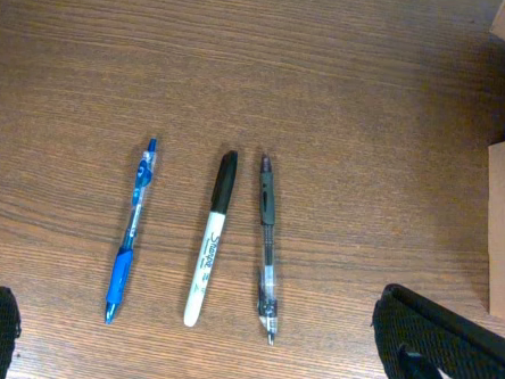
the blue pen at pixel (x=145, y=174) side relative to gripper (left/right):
left
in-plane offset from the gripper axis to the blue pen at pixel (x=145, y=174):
left by 4.4 centimeters and down by 5.4 centimeters
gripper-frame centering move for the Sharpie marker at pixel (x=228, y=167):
right by 2.0 centimeters and down by 5.0 centimeters
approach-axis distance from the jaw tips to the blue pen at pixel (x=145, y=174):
18.6 centimeters
